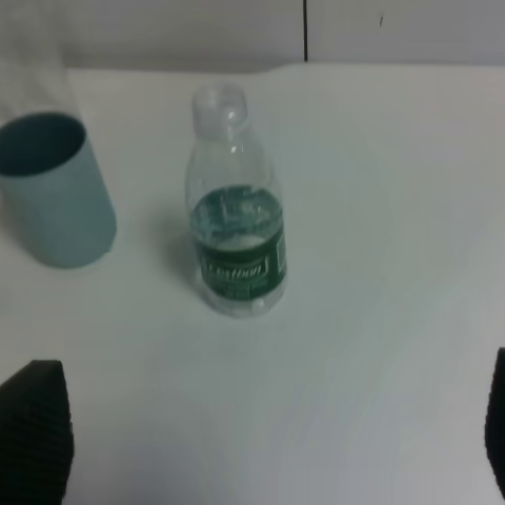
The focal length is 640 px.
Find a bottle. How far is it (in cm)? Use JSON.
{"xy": [235, 207], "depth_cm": 36.7}
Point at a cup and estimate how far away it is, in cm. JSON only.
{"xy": [38, 158], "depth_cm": 46.6}
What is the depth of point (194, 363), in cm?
42.7
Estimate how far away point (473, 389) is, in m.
0.406
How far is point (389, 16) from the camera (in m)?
0.624
